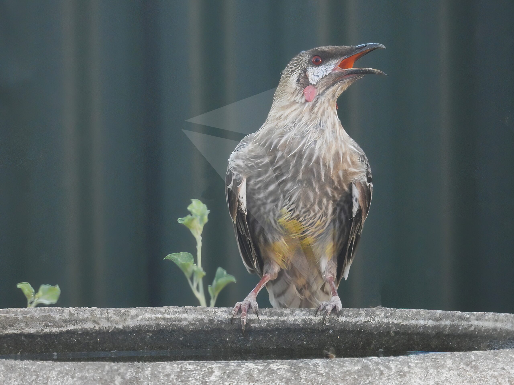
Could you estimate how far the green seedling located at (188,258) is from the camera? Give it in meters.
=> It's 0.445 m away.
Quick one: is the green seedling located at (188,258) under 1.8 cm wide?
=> no
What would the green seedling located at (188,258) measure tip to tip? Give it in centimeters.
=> Estimated 6.4 cm.
